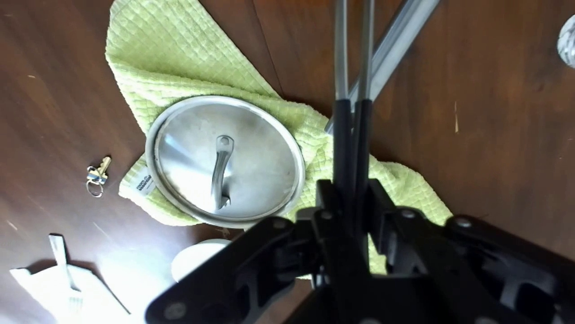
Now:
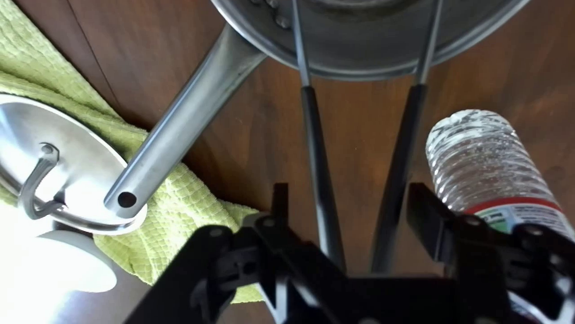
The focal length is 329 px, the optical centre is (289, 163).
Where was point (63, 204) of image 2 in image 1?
[228, 198]
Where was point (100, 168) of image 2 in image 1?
[267, 149]
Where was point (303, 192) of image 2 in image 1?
[441, 133]
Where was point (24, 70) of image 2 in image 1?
[206, 74]
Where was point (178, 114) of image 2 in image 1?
[402, 30]
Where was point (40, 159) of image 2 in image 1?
[218, 153]
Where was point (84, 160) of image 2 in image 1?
[253, 145]
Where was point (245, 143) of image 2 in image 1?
[390, 94]
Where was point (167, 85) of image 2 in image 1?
[326, 54]
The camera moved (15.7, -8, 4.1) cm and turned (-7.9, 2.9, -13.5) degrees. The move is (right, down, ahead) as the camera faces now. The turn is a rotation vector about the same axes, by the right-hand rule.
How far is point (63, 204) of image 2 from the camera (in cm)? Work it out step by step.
Same point in image 1: (228, 198)
Lens distortion: small
Corrected for the turn = (228, 198) rotated by (7.9, -2.9, 13.5) degrees = (210, 136)
Shift in x = 210 − 63 = 147 px
Pixels from centre = 210 − 289 = -79 px
Depth = (focal length × move right − pixels from centre × move ahead) / shift = (329 × 15.7 − (-79) × 4.1) / 147 = (5165.3 − (-323.9)) / 147 = 5489.2 / 147 = 37.3 cm
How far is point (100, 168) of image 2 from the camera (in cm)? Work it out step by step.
Same point in image 1: (267, 149)
Lens distortion: small
Corrected for the turn = (267, 149) rotated by (7.9, -2.9, 13.5) degrees = (259, 96)
Shift in x = 259 − 100 = 159 px
Pixels from centre = 259 − 289 = -30 px
Depth = (focal length × move right − pixels from centre × move ahead) / shift = (329 × 15.7 − (-30) × 4.1) / 159 = (5165.3 − (-123)) / 159 = 5288.3 / 159 = 33.3 cm
